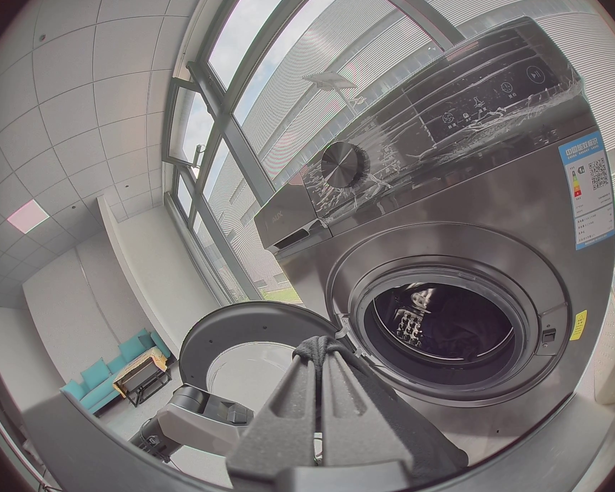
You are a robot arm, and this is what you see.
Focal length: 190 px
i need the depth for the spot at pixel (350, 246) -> It's about 28.8 cm away.
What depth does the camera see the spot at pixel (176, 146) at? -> It's about 214.3 cm away.
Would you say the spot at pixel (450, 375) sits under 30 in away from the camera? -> Yes
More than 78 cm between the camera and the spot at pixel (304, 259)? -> No
